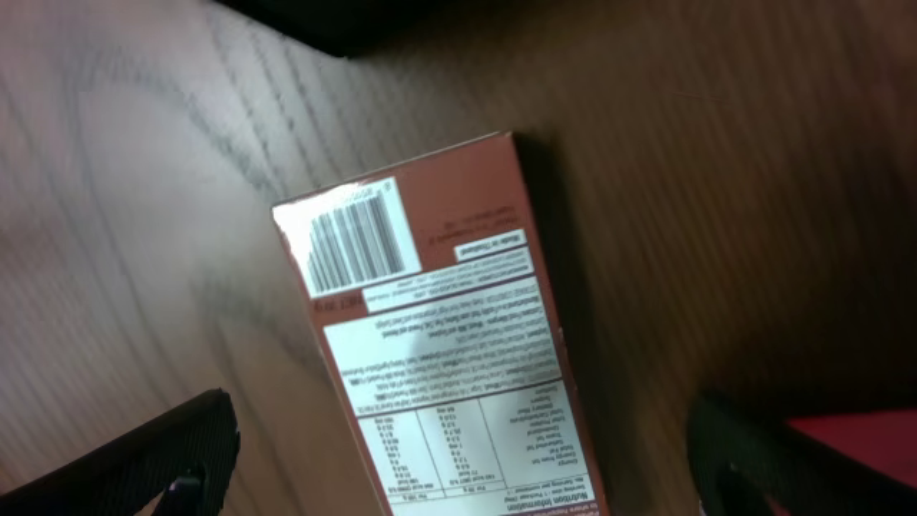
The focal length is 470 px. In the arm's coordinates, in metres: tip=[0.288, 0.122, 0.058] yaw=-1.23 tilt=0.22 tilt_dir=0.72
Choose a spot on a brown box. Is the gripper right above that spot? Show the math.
Brown box: pixel (411, 242)
Spot straight below the gripper: (467, 335)
Gap right in the picture ≈ -0.018 m
Gap up in the picture ≈ 0.028 m
Picture right, in the arm's axes = (cos(yaw), sin(yaw)) = (cos(-1.23), sin(-1.23)) = (0.334, -0.942)
Picture up, in the arm's axes = (-sin(yaw), cos(yaw)) = (0.942, 0.334)
Move = gap right * picture right + gap up * picture up = -0.018 * (0.334, -0.942) + 0.028 * (0.942, 0.334) = (0.020, 0.026) m
Target = tip + move = (0.288, 0.122) + (0.020, 0.026) = (0.308, 0.148) m
Length of the move = sqrt(0.020^2 + 0.026^2) = 0.033 m
Lined up (within 0.02 m)? 0.033 >= 0.02, so no
